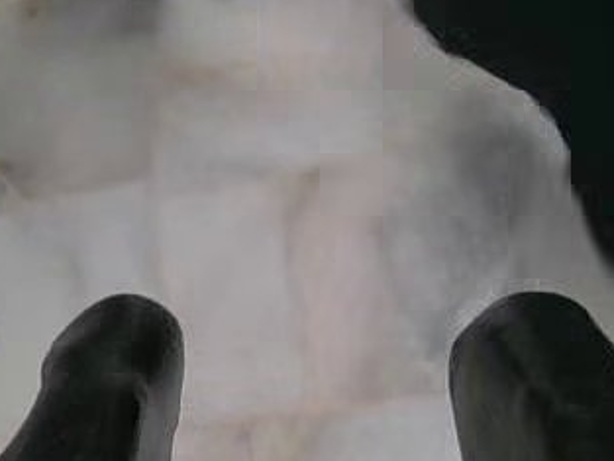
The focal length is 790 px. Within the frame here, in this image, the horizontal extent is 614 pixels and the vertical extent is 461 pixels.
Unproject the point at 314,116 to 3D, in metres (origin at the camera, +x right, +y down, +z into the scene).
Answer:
(0.006, -0.119, 0.862)

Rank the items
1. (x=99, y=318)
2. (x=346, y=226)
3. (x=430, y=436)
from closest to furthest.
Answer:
(x=99, y=318)
(x=430, y=436)
(x=346, y=226)

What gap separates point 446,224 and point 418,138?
98 millimetres

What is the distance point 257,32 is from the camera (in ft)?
3.02

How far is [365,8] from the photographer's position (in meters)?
0.89

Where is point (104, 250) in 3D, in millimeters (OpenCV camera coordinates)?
(-229, 23, 885)

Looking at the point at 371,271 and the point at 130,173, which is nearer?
the point at 371,271

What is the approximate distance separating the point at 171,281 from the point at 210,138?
167 mm

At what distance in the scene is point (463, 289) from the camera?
0.75 m

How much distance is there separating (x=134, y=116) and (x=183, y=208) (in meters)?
0.14

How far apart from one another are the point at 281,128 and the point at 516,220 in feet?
0.88

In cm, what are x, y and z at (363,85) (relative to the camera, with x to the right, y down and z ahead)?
(5.8, -15.0, 85.9)

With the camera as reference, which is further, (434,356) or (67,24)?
(67,24)

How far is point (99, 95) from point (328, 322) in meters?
0.41

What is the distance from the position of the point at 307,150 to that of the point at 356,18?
0.16 metres

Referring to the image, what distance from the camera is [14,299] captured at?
2.958 feet

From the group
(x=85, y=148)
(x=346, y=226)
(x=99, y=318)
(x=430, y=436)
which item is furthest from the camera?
(x=85, y=148)

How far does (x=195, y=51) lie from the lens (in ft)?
3.08

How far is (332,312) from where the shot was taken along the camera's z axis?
0.78 meters

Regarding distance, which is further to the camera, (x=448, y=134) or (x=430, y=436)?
(x=448, y=134)

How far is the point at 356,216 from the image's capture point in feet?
2.66

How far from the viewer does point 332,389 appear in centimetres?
75.9

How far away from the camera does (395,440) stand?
0.72 m
